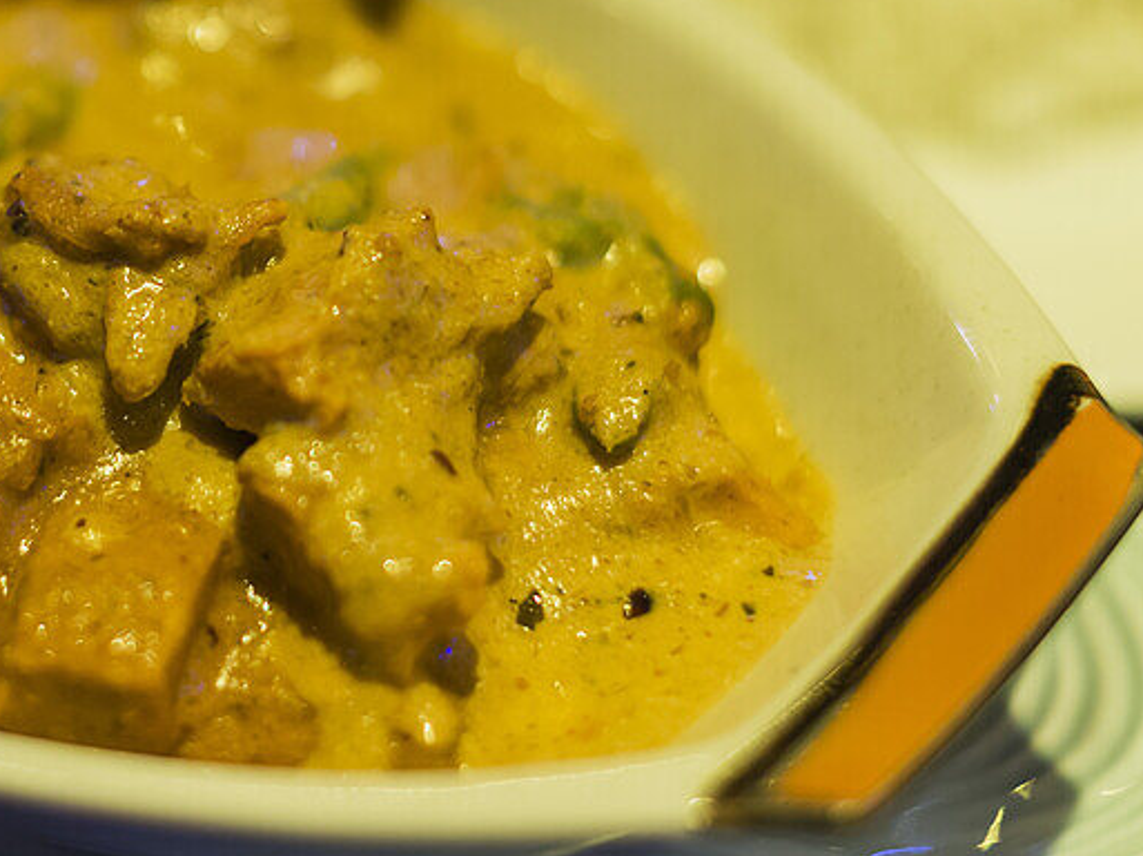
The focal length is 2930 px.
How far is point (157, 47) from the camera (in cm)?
29.3
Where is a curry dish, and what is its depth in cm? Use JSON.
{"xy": [45, 313], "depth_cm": 25.1}
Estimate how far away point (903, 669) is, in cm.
22.2
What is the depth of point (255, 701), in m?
0.237
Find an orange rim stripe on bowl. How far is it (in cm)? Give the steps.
Position in the image: (961, 611)
Endpoints: (785, 819), (1124, 426)
Span in pixels = √((1124 − 785)² + (819 − 426)²) = 519 px
Physical span ≈ 4.0 cm
Depth = focal length × physical span ÷ span in pixels = 2930 × 4.0 ÷ 519 = 22.6 cm
